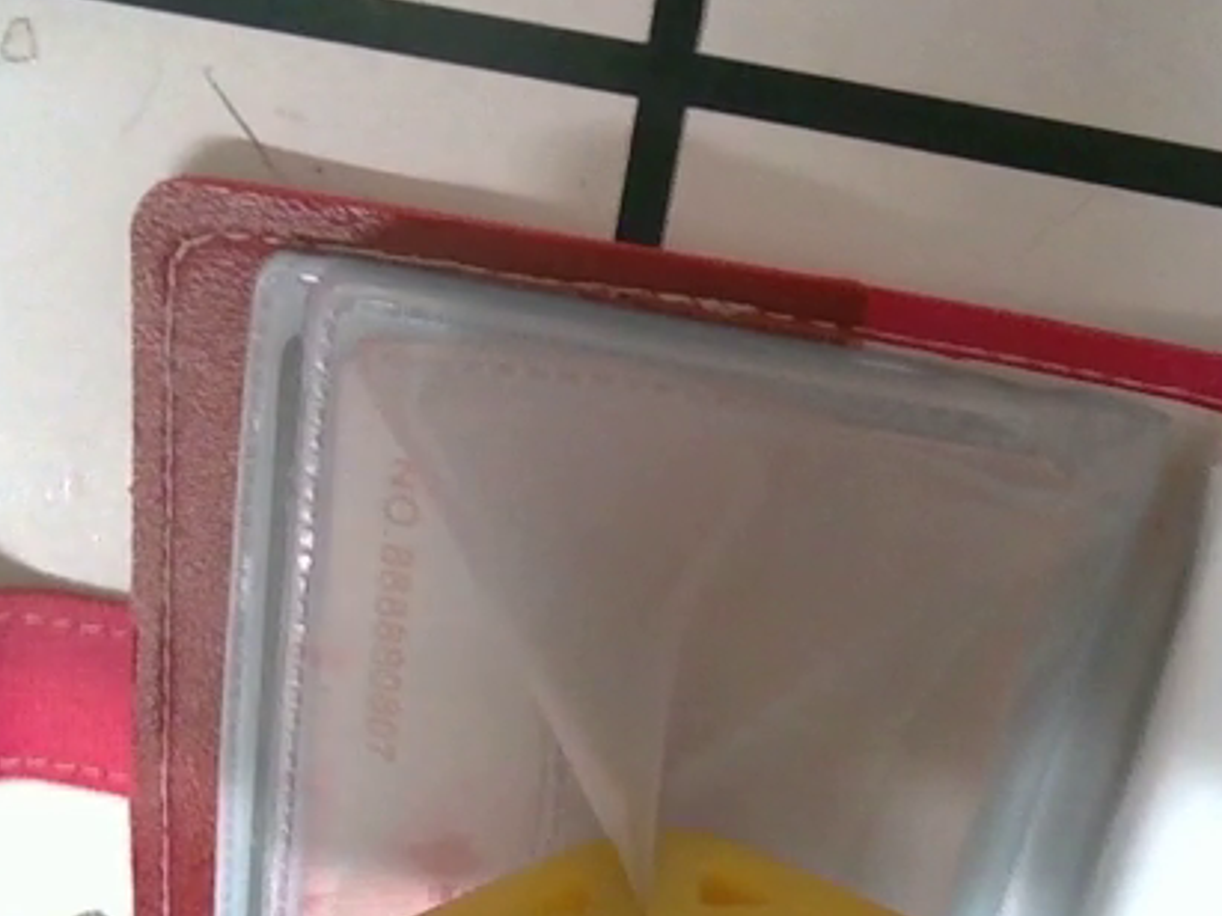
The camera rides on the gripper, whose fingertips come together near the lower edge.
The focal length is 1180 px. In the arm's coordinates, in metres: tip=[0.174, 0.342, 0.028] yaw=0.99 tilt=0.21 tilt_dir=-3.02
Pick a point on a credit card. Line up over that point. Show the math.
Credit card: pixel (382, 637)
Where the gripper would land: (655, 837)
Gap right in the picture ≈ -0.025 m
Gap up in the picture ≈ 0.017 m
Picture right, in the arm's axes = (cos(yaw), sin(yaw)) = (cos(0.99), sin(0.99)) = (0.549, 0.836)
Picture up, in the arm's axes = (-sin(yaw), cos(yaw)) = (-0.836, 0.549)
Move = gap right × picture right + gap up × picture up = -0.025 × (0.549, 0.836) + 0.017 × (-0.836, 0.549) = (-0.028, -0.012) m
New position = tip + move = (0.174, 0.342) + (-0.028, -0.012) = (0.146, 0.330) m
Distance to move = √((-0.028)² + (-0.012)²) = 0.030 m
Lined up before moving (within 0.02 m)? 0.030 ≥ 0.02, so no
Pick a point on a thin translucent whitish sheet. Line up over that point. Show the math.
Thin translucent whitish sheet: pixel (709, 608)
Where the gripper would land: (655, 837)
Gap right in the picture ≈ 0.004 m
Gap up in the picture ≈ 0.021 m
Picture right, in the arm's axes = (cos(yaw), sin(yaw)) = (cos(0.99), sin(0.99)) = (0.549, 0.836)
Picture up, in the arm's axes = (-sin(yaw), cos(yaw)) = (-0.836, 0.549)
Move = gap right × picture right + gap up × picture up = 0.004 × (0.549, 0.836) + 0.021 × (-0.836, 0.549) = (-0.015, 0.015) m
New position = tip + move = (0.174, 0.342) + (-0.015, 0.015) = (0.159, 0.357) m
Distance to move = √((-0.015)² + 0.015²) = 0.021 m
Lined up before moving (within 0.02 m)? 0.021 ≥ 0.02, so no
